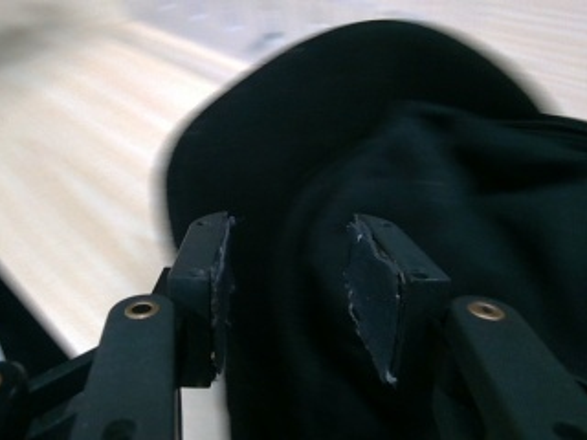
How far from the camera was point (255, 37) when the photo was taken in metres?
0.32

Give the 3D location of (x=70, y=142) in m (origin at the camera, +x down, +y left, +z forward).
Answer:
(-0.057, 0.162, 0.275)

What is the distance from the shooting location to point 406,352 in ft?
0.25

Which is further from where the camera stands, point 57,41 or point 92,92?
point 57,41

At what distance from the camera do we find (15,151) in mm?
275

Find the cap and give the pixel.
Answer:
[435, 138]

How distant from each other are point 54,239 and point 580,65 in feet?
1.15

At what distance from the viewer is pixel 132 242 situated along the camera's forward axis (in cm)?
22.3

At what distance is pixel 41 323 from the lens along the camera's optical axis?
7.77 inches

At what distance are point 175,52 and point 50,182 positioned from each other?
0.15 metres

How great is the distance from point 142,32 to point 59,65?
79 mm

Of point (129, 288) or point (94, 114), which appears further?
point (94, 114)

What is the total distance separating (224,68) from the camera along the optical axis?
0.31 metres

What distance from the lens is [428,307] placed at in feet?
0.25

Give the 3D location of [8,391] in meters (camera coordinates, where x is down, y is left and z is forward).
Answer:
(0.024, 0.040, 0.052)

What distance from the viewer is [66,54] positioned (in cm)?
34.2

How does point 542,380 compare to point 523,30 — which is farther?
point 523,30

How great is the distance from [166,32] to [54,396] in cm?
35.4
